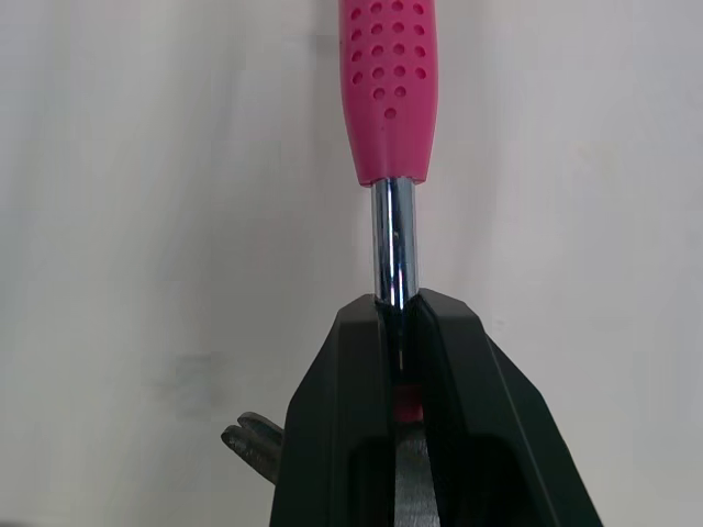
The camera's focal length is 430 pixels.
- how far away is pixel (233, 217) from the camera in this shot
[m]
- Its depth is about 0.167 m.
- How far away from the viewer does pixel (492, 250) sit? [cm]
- 17.2 cm.
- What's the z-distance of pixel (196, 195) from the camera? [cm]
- Roughly 16.5 cm.
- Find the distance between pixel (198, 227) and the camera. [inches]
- 6.5 in or so.
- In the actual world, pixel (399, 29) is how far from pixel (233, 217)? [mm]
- approx 97 mm
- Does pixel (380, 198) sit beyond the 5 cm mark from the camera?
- yes
